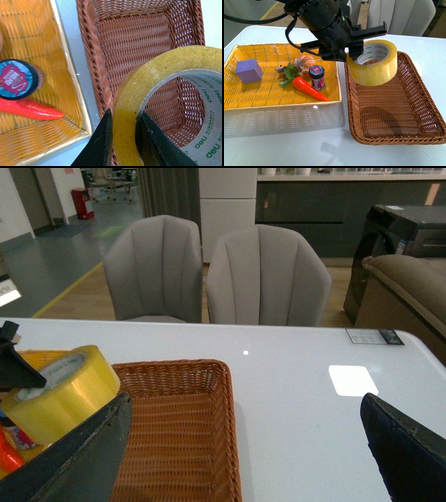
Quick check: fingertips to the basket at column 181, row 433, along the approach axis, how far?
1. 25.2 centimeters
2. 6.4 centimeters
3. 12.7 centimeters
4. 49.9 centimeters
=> 1.
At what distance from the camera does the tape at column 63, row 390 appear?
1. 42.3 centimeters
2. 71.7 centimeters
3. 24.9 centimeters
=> 3.
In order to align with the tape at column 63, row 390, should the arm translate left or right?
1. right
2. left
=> 2.
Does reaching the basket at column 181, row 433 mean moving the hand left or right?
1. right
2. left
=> 2.
